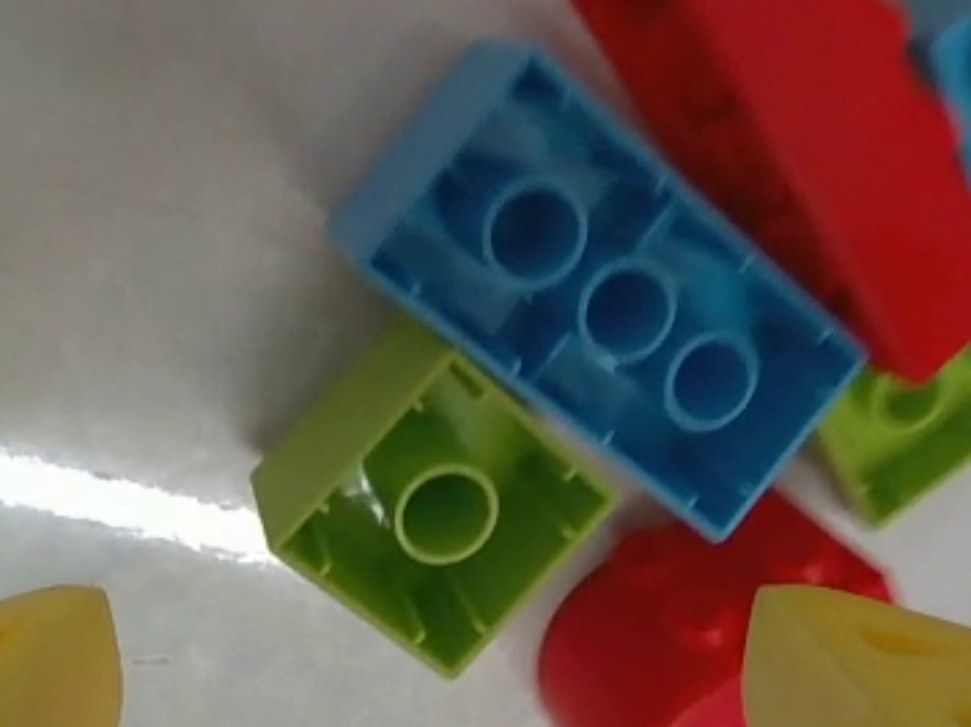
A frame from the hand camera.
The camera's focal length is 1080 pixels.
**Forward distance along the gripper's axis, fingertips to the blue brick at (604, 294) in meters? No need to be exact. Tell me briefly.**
Around 0.05 m to go.

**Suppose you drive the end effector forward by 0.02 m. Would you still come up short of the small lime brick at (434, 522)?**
Yes

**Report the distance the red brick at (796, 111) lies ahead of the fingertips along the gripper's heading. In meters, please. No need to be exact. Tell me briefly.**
Approx. 0.05 m.

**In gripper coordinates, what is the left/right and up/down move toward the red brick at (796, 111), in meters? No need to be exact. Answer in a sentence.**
Shift 0.04 m right and 0.03 m up.

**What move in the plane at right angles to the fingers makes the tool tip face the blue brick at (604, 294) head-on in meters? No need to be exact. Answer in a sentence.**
Adjust 0.02 m right and 0.01 m up.

